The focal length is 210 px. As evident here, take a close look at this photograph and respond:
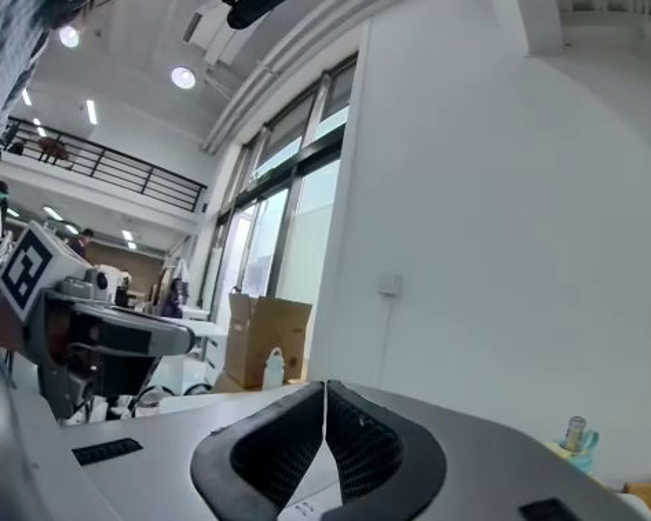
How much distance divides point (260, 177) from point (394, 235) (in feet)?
7.820

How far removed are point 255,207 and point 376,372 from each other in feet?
8.295

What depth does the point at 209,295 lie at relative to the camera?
10.422 feet

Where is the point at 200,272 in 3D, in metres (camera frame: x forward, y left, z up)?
(3.648, 2.421, -0.193)

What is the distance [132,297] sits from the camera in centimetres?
458.6

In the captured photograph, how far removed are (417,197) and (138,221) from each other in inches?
253.67

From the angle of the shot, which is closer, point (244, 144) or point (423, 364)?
point (423, 364)

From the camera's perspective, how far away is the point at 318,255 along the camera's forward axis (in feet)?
5.429

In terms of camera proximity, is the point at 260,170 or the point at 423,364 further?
the point at 260,170

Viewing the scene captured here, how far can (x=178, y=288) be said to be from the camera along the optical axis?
3.011m

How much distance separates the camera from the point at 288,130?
10.012ft

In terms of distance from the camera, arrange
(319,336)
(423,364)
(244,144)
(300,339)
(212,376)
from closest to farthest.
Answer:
(423,364) → (319,336) → (300,339) → (212,376) → (244,144)

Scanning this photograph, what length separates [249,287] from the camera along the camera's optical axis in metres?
2.245

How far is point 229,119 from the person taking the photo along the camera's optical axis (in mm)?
3873

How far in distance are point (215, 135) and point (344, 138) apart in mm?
4803

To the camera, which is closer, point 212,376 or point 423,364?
point 423,364

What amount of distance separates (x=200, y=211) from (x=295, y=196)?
3.803m

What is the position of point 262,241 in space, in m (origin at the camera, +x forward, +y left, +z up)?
(2.357, 0.733, 0.223)

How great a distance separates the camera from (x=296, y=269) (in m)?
1.808

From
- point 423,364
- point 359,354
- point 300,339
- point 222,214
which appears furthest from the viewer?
point 222,214

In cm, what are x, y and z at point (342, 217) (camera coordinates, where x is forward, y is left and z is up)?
(105.1, -8.4, 22.1)

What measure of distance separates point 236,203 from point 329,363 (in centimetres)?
308.5

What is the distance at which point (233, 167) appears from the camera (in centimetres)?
424.5
